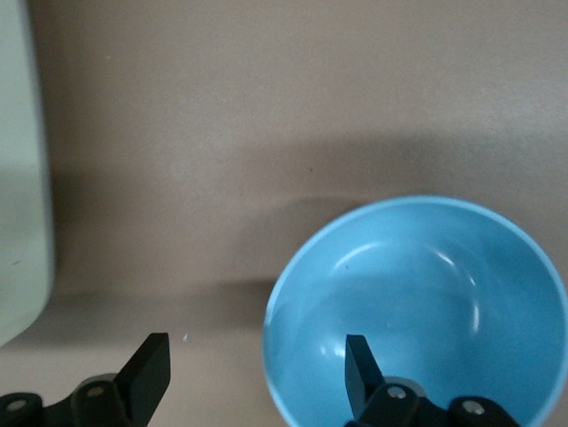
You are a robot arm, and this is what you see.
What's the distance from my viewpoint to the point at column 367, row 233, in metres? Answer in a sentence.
Measured from the camera, the point at column 367, row 233 is 0.20 m away.

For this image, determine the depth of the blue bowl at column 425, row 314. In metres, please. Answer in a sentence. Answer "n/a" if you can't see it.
In camera coordinates, the blue bowl at column 425, row 314 has a depth of 0.21 m.

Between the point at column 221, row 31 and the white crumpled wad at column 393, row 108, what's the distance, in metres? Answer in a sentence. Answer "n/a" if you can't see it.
n/a

